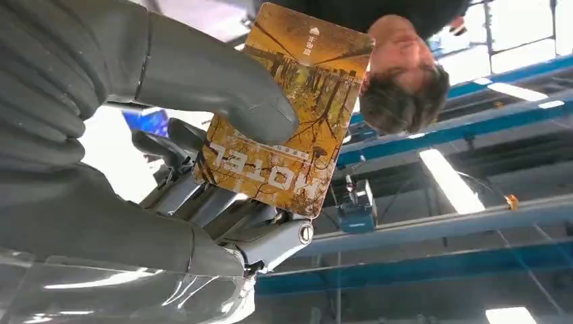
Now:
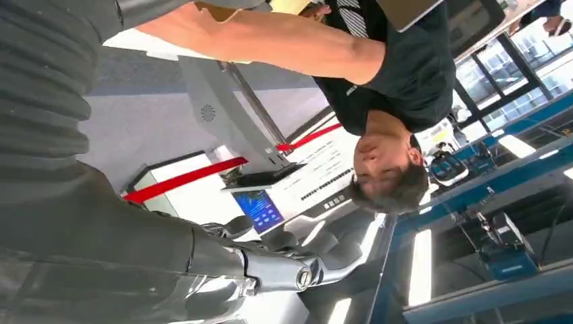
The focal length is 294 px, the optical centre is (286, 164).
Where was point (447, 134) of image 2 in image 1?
hidden
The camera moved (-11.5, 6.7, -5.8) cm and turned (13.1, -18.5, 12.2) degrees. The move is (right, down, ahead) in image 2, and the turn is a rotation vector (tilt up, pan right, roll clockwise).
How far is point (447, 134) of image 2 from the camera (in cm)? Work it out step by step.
Same point in image 1: hidden, so can't triangulate
Estimated depth ≈ 200.9 cm
